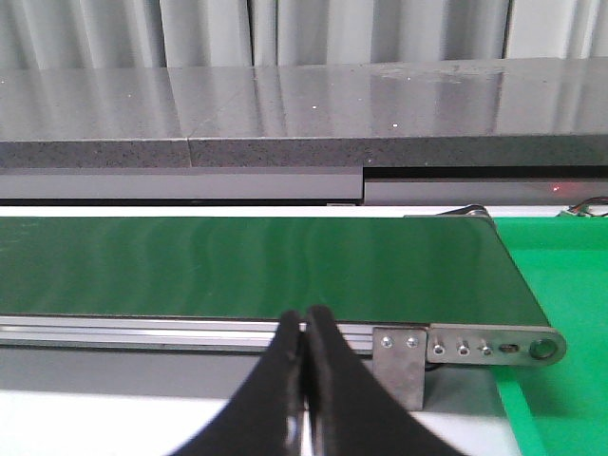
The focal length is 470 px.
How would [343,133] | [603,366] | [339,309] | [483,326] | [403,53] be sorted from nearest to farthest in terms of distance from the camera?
[483,326]
[339,309]
[603,366]
[343,133]
[403,53]

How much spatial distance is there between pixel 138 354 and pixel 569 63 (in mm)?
1060

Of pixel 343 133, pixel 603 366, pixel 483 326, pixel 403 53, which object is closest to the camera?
pixel 483 326

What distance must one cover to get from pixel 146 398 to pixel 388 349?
7.00 inches

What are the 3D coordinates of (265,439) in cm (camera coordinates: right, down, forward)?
(-0.5, 3.0, 6.4)

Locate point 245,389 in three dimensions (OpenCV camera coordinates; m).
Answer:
(-0.009, 0.029, 0.079)

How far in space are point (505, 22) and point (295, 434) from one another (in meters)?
1.291

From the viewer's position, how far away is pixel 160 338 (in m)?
0.314

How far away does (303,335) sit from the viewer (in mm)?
98

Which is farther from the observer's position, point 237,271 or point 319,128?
point 319,128

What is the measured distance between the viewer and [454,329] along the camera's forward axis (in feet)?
0.942

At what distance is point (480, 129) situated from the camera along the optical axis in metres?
0.579

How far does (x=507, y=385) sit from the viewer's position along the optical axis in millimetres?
296

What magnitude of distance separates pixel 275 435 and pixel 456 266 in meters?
0.309

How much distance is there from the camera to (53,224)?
43.9 centimetres

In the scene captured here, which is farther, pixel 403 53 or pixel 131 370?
pixel 403 53

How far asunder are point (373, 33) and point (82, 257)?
101.4cm

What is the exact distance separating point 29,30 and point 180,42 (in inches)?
14.88

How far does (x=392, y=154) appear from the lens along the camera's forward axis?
57.8cm

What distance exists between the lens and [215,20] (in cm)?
120.2

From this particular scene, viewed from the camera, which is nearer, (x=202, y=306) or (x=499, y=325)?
(x=499, y=325)

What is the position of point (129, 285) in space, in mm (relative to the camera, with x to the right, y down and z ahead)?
(-126, 50, 345)

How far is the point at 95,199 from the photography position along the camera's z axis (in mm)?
652
